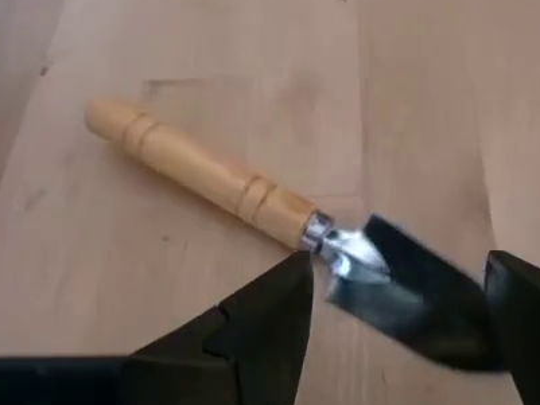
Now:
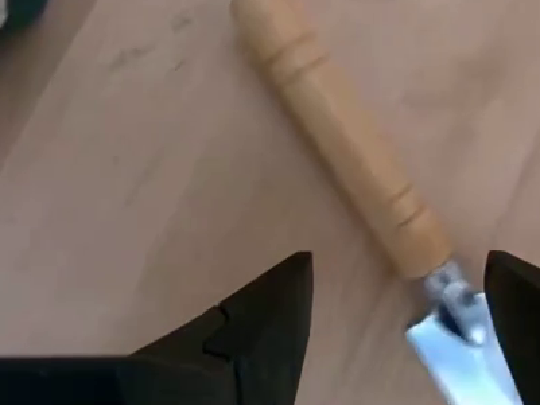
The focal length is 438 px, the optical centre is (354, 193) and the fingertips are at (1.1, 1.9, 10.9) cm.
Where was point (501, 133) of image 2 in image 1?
[332, 121]
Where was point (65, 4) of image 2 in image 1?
out of view
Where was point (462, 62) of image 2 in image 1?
[281, 92]
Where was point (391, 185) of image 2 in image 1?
[240, 180]
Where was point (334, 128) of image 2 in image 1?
[182, 162]
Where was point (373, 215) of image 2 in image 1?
[240, 210]
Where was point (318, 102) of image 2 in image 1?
[164, 150]
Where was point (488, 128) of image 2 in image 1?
[321, 121]
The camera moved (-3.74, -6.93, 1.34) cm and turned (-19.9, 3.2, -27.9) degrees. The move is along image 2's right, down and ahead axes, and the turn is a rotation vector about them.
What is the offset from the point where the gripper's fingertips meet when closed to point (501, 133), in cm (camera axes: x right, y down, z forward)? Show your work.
Match in image 1: (332, 121)
Lens distortion: small
With the camera's turn undone = (332, 121) rotated by (19.9, -3.2, 27.9) degrees = (385, -55)
Disparity in y = -55 - 133 = -188 px
Pixels from centre = -55 - 193 = -248 px
Depth = (focal length * move down - pixels from centre * move ahead) / disparity = (438 * (-6.93) - (-248) * 1.34) / (-188) = (-3035.34 - (-332.32)) / (-188) = -2703.02 / (-188) = 14.4 cm
Right of the camera = (x - centre x) * depth / focal length = (501 - 354) * 14.4 / 438 = 4.8 cm
Down from the camera = (y - centre y) * depth / focal length = (133 - 193) * 14.4 / 438 = -2.0 cm
Offset = (right, down, depth) - fingertips = (4.8, -2.0, 14.4) - (1.1, 1.9, 10.9) = (3.7, -3.9, 3.5) cm
Between the fingers? no
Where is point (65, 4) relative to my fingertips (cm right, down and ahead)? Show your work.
Match in image 1: out of view, so can't triangulate
Estimated depth ~ 12.1 cm
Right of the camera = (x - centre x) * depth / focal length = (65 - 354) * 12.1 / 438 = -8.0 cm
Down from the camera = (y - centre y) * depth / focal length = (4 - 193) * 12.1 / 438 = -5.2 cm
Offset = (right, down, depth) - fingertips = (-8.0, -5.2, 12.1) - (1.1, 1.9, 10.9) = (-9.1, -7.1, 1.2) cm
Between the fingers? no
